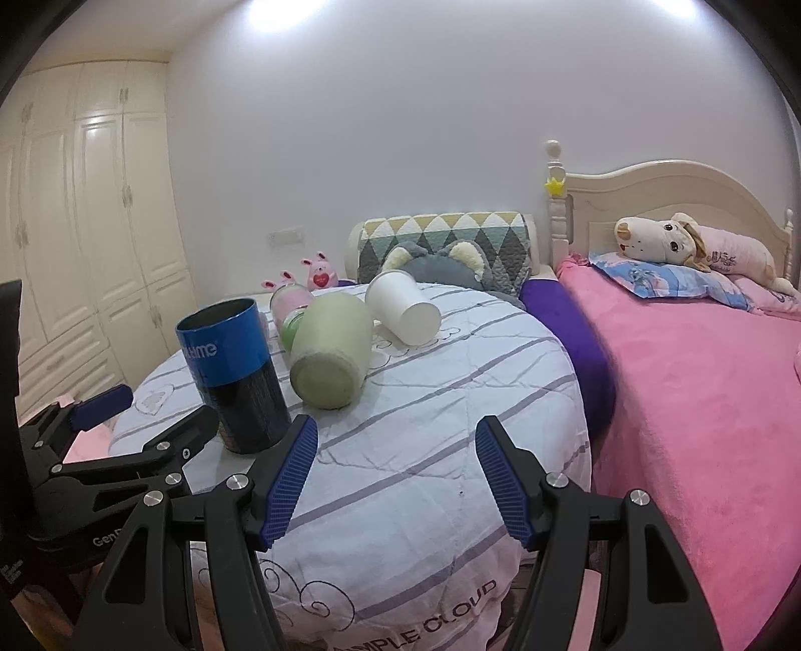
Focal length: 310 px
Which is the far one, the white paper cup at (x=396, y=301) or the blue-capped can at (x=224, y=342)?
The white paper cup.
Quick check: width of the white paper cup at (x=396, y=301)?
5.7 centimeters.
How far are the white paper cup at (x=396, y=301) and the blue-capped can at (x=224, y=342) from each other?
20.0 centimeters.
